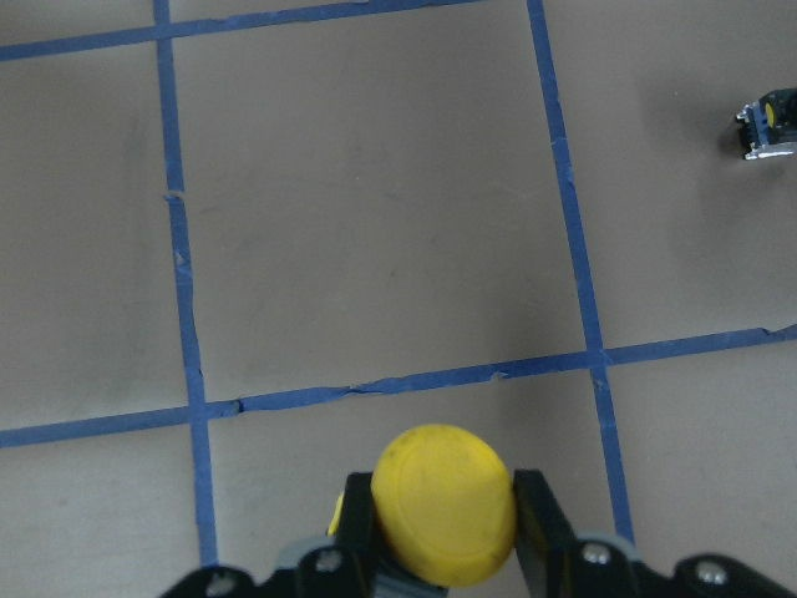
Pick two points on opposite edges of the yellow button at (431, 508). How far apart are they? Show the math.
True size ~ 3.5 cm
Edges: (380, 520), (512, 490)
Apparent size = sqrt((512 - 380)**2 + (520 - 490)**2) = 135 px
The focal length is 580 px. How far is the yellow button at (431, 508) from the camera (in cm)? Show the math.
Depth = focal length * true size / apparent size = 580 * 3.5 / 135 = 15.0 cm
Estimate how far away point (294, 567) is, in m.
0.112
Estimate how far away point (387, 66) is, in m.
0.364
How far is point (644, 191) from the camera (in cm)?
35.7
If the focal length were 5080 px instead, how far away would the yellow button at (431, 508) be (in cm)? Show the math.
Depth = focal length * true size / apparent size = 5080 * 3.5 / 135 = 131.7 cm
